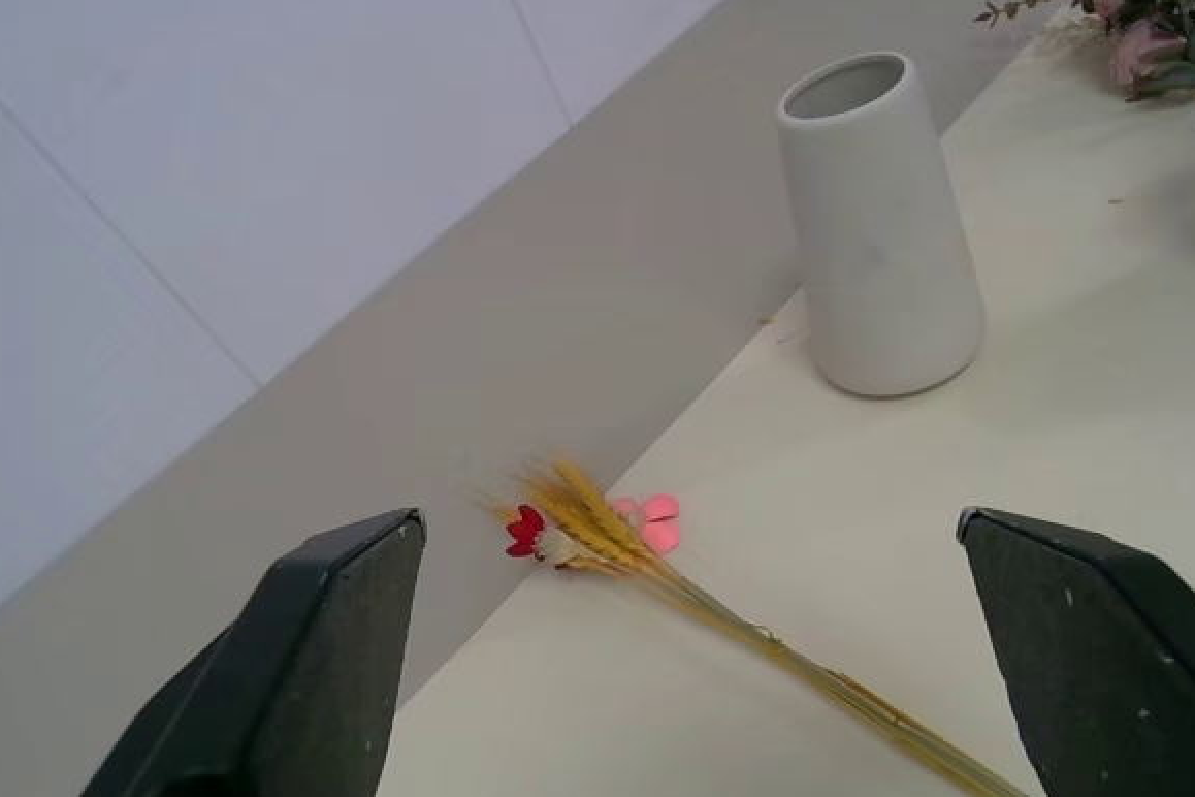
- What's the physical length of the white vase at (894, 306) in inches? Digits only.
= 6
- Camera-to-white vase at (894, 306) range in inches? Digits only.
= 14
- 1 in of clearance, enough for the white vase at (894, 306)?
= no
